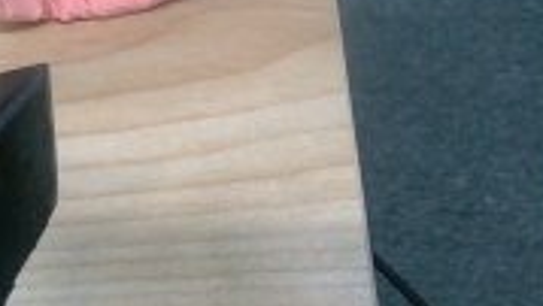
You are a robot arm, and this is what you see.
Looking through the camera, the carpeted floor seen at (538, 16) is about 44 inches away.
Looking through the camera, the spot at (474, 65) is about 41 inches away.
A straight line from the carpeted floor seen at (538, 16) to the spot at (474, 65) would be 7 inches long.
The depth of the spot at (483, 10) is 44 inches.
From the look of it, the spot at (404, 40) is 41 inches from the camera.
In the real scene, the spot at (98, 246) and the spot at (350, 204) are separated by 2 inches, point to point.
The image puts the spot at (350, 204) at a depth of 6 inches.
